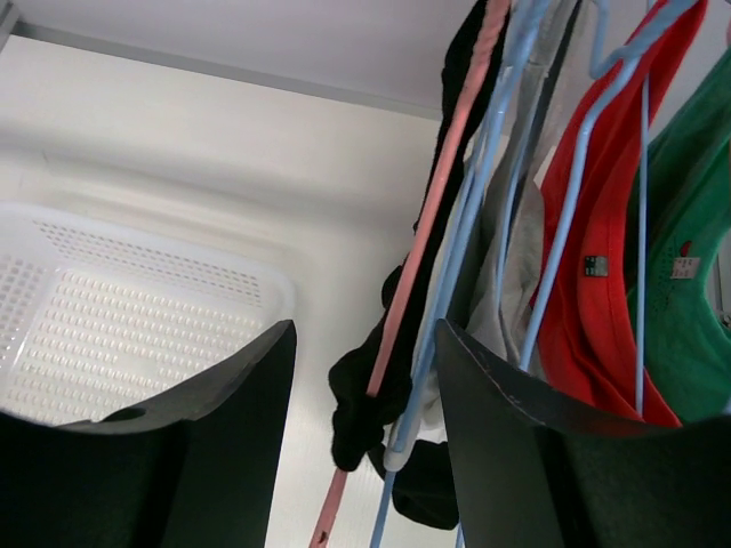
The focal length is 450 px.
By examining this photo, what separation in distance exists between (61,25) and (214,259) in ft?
1.606

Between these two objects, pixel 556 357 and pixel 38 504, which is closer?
pixel 38 504

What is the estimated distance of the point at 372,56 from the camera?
0.583 m

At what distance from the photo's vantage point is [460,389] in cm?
11.1

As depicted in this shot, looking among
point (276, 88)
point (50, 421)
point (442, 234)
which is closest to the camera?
point (442, 234)

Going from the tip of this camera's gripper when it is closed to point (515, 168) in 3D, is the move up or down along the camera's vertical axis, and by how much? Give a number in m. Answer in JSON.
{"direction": "up", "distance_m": 0.092}

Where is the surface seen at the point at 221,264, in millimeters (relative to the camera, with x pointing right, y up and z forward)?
(-151, 16, 460)

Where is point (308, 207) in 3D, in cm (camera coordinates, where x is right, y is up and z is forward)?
(-7.7, 9.6, 59.2)

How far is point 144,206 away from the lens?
0.577 m

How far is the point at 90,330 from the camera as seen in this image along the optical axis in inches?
20.64

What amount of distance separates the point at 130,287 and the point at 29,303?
111 millimetres

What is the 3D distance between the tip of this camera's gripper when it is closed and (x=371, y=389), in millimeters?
41

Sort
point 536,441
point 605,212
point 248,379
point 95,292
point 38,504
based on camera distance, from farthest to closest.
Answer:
point 95,292 → point 605,212 → point 248,379 → point 536,441 → point 38,504

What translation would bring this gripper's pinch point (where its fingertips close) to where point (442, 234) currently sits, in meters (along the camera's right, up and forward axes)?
(0.033, 0.036, 0.036)

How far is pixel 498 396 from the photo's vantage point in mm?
84

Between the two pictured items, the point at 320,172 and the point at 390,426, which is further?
the point at 320,172

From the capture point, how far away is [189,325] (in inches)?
21.02

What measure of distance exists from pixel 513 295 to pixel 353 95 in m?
0.400

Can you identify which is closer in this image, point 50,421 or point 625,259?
point 625,259

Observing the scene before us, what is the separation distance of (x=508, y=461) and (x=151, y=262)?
493 mm

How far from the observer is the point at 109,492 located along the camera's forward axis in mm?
51

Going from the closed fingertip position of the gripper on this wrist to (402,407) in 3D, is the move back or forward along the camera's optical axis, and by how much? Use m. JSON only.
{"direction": "forward", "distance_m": 0.035}

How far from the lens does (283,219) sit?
585 millimetres

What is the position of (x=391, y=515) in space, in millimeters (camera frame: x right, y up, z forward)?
(27, -264, 496)

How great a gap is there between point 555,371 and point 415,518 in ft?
0.830

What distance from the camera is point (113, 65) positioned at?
633 mm

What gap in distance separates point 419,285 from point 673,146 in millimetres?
303
